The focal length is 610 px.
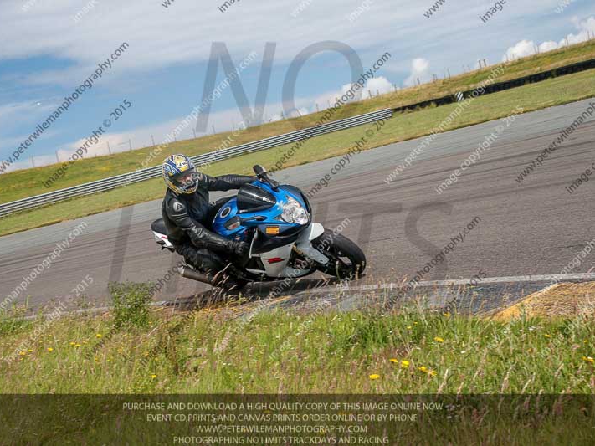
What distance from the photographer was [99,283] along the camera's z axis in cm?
1116

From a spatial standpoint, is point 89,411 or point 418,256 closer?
point 89,411

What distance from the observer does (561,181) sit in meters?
10.00

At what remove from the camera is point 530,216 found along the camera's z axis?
8478 mm

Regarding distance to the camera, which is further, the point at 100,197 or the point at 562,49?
the point at 562,49

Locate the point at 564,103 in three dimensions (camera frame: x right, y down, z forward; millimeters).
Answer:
(9546, -4282, 22064)

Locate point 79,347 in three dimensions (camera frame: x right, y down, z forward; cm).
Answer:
(-227, 130, 633)

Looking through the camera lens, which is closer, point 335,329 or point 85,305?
point 335,329

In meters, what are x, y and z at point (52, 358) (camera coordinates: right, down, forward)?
(-2.46, 1.36, 6.06)

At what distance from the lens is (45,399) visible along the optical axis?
4.74 meters

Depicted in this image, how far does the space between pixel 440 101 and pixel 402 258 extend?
36.9 m

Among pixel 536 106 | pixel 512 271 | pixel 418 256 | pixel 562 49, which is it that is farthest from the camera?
pixel 562 49

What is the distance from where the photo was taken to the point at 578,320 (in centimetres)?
438

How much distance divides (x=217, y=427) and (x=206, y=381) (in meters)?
0.81

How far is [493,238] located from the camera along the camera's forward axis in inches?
311

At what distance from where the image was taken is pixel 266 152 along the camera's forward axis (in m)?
40.7

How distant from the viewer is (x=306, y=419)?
3723mm

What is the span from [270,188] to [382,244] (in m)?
2.40

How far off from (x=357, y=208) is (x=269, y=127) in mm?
56409

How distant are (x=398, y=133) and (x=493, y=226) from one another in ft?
69.0

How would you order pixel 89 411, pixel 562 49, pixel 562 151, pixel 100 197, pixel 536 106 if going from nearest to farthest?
1. pixel 89 411
2. pixel 562 151
3. pixel 536 106
4. pixel 100 197
5. pixel 562 49

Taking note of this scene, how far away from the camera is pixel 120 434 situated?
3.84 meters

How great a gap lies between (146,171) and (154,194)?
14444 mm
